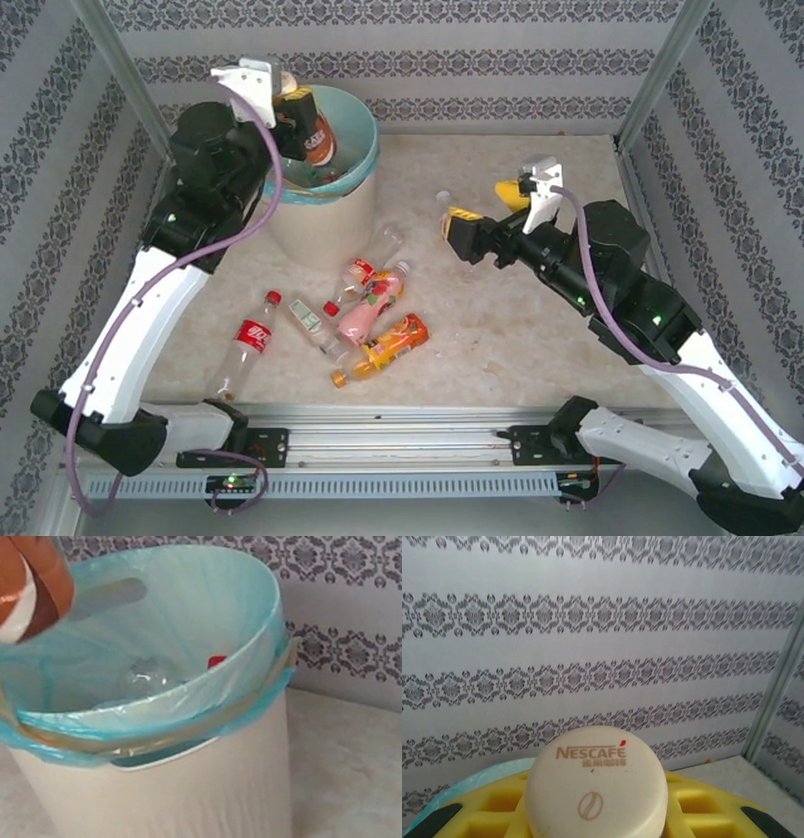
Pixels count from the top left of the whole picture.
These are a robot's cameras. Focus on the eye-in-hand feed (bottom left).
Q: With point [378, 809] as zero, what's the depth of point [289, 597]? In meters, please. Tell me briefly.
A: That's about 0.119m.
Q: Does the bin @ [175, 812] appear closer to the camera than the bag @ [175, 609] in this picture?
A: Yes
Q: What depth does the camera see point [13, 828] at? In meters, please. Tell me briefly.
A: I'd say 0.704m.
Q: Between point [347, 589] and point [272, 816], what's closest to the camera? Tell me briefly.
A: Point [272, 816], I think.
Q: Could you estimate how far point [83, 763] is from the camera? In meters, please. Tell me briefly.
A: About 0.382m.
